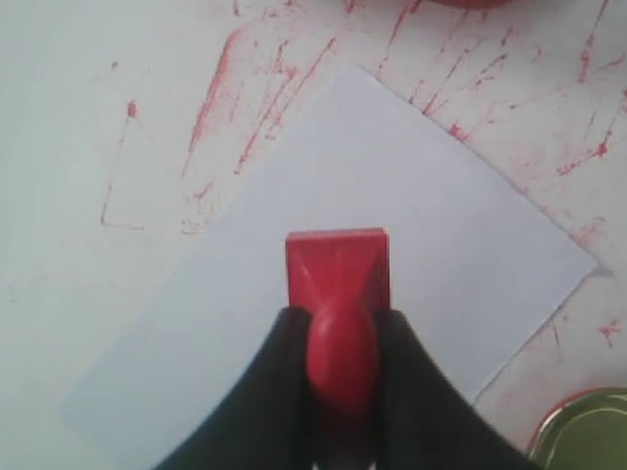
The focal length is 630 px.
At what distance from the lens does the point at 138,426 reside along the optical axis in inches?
8.29

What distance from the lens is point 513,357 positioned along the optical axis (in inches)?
7.85

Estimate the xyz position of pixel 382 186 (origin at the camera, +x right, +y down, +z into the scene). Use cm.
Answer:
(2.2, -1.5, 20.0)

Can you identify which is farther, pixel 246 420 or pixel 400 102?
pixel 400 102

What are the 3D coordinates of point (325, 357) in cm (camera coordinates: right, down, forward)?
(0.2, 1.9, 9.7)

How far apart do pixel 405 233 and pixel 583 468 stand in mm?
92

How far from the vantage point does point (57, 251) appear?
0.691 ft

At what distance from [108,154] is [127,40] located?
3.7 cm

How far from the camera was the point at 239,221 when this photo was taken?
0.205 meters

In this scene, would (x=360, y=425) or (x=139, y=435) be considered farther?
(x=139, y=435)

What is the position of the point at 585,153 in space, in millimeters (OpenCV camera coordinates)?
(85, -25, 195)

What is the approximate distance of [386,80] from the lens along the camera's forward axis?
0.652ft

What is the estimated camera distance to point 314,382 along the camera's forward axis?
97mm

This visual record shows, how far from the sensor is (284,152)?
0.202 meters

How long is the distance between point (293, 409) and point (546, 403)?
0.454 feet

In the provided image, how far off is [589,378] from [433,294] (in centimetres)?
5.5

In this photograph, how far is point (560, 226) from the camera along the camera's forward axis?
0.196 meters

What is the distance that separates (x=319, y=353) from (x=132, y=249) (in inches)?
4.97

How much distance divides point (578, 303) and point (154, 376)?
0.137 m

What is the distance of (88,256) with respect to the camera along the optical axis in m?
0.210

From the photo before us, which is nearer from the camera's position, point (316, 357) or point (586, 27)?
point (316, 357)
